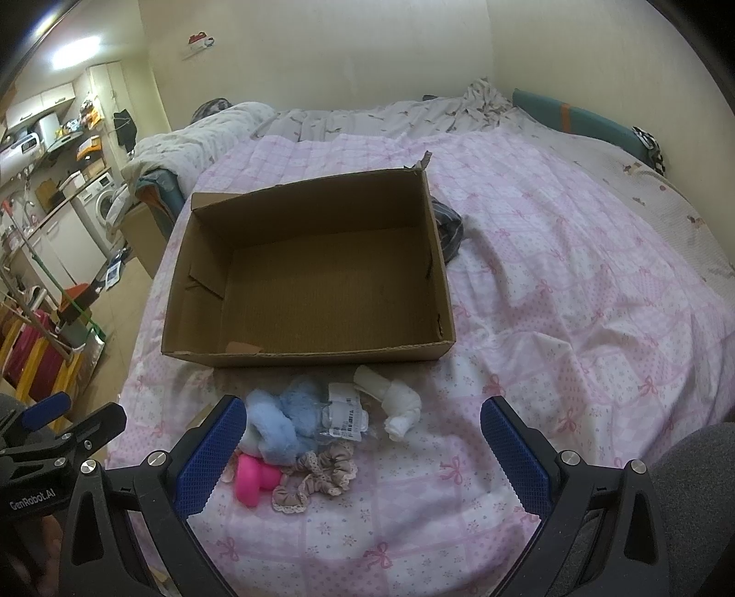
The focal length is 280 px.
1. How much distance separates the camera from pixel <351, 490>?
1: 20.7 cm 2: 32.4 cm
1
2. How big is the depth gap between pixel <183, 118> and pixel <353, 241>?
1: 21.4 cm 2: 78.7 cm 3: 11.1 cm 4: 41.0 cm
2
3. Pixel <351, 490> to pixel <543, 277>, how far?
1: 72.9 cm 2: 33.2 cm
2
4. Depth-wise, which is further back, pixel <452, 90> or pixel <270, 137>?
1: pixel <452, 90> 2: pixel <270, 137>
1
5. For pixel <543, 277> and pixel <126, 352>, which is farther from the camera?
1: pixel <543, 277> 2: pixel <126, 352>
2
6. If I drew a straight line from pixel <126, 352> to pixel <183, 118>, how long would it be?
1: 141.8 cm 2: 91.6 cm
1
